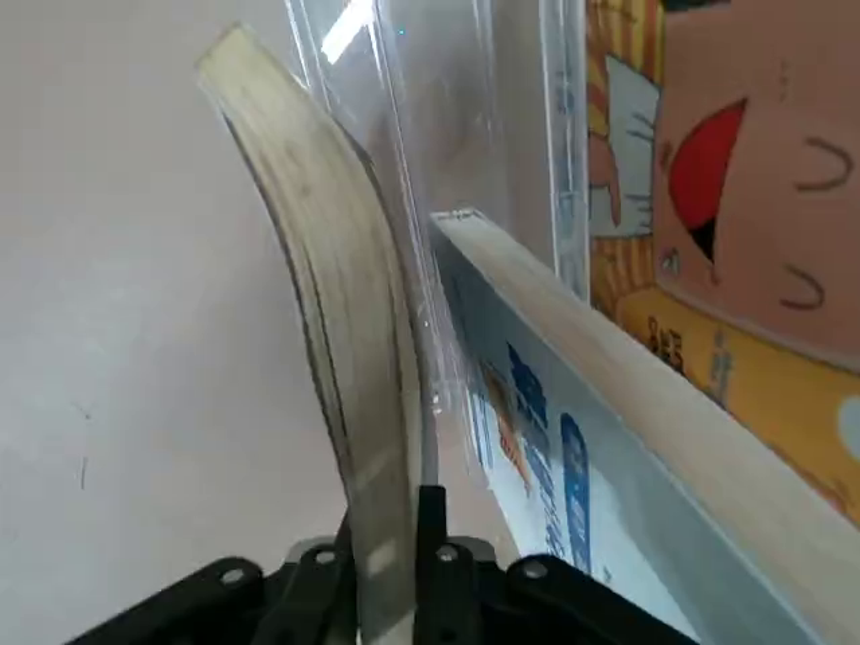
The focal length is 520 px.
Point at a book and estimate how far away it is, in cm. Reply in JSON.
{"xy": [312, 174], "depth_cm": 10.3}
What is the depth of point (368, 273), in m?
0.107
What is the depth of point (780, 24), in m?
0.083
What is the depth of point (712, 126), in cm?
10.2
